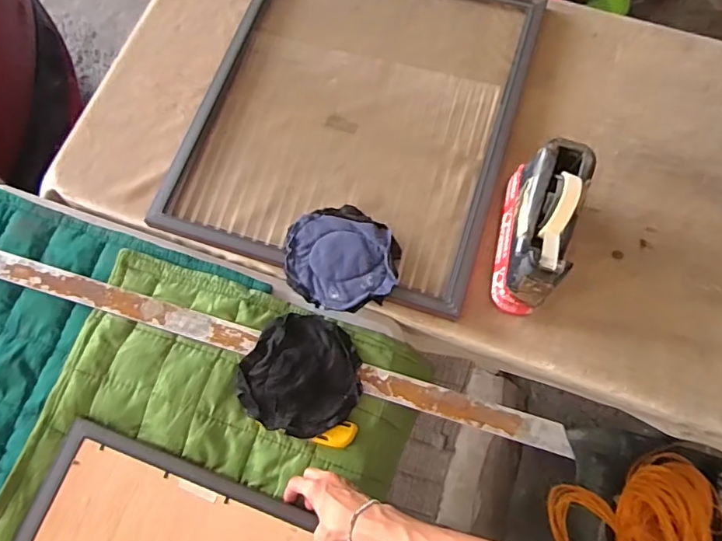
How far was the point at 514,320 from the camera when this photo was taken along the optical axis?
69.6 centimetres

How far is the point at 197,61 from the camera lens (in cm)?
85.2

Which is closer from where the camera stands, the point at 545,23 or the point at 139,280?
the point at 139,280

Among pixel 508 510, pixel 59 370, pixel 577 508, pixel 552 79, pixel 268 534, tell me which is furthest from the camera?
pixel 508 510

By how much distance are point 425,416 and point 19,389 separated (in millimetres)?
1024

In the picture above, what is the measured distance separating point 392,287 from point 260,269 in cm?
20.0

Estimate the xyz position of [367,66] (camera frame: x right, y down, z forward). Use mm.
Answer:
(7, -327, 847)

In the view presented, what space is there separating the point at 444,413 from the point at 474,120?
487mm

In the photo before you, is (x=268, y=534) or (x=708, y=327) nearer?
(x=268, y=534)

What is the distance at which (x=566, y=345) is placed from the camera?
2.280 ft

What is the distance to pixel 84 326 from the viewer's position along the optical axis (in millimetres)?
661

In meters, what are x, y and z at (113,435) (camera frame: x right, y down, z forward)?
(-0.321, 0.214, 0.614)

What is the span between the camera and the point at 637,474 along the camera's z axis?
937 millimetres

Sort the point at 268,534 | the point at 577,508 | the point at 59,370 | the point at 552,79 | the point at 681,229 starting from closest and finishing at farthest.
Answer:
the point at 268,534
the point at 59,370
the point at 681,229
the point at 552,79
the point at 577,508

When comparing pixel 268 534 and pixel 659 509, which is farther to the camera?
pixel 659 509

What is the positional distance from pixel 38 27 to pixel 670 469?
175.9 centimetres

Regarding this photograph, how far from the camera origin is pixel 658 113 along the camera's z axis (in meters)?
0.826

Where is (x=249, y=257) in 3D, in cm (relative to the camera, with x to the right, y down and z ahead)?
(-17.0, -1.8, 75.5)

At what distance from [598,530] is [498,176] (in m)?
0.664

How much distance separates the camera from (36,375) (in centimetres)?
64.9

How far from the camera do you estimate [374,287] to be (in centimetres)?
67.1

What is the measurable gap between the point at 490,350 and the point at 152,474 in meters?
0.470

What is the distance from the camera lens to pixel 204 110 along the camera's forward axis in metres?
0.784
